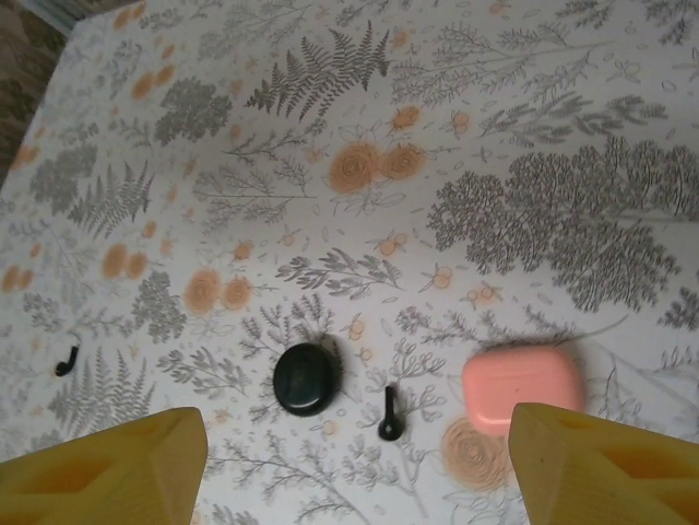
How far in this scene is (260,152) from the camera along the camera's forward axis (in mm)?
399

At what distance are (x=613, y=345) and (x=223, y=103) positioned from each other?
415 mm

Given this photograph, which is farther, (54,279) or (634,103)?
(54,279)

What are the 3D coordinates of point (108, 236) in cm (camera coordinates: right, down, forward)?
(-27.5, -2.9, 47.7)

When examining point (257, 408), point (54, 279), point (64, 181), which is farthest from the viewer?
point (64, 181)

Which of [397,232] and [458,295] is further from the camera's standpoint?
[397,232]

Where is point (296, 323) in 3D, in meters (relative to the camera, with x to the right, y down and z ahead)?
(-0.043, 0.046, 0.324)

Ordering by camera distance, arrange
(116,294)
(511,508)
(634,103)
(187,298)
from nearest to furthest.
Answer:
(511,508), (634,103), (187,298), (116,294)

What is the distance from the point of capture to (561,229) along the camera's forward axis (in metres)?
0.26

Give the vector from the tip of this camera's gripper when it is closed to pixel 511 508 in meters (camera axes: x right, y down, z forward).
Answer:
(0.083, 0.095, 0.131)

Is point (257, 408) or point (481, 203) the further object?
point (257, 408)

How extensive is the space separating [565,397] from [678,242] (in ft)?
0.34

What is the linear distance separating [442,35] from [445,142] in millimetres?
100

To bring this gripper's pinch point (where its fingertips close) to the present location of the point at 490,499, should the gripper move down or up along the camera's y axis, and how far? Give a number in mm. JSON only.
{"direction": "down", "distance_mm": 93}

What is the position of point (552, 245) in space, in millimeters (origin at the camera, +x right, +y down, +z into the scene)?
(120, -10, 255)

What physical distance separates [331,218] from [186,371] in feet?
0.59

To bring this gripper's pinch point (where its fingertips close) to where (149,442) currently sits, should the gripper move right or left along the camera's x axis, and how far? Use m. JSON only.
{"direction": "left", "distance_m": 0.037}

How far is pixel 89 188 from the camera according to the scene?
0.53 metres

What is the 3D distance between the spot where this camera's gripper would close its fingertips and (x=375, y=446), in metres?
0.19

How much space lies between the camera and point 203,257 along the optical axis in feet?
1.29

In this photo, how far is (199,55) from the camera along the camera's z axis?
1.646ft

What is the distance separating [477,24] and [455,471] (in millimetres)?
318

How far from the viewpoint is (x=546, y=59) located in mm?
293

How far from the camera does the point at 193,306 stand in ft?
1.25

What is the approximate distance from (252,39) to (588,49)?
336 mm

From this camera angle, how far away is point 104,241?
1.567ft

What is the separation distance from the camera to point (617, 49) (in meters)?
0.27
